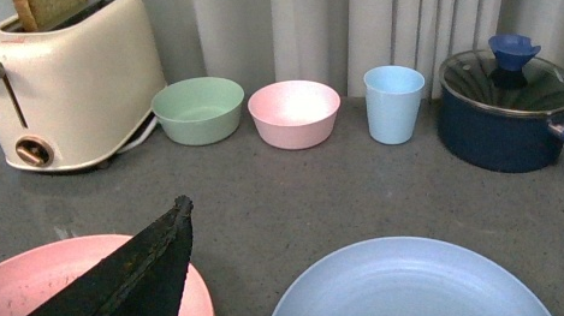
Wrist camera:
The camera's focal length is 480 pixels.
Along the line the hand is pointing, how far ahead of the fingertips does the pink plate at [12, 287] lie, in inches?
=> 7.3 in
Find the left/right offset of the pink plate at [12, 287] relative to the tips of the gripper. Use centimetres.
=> left 28.2 cm
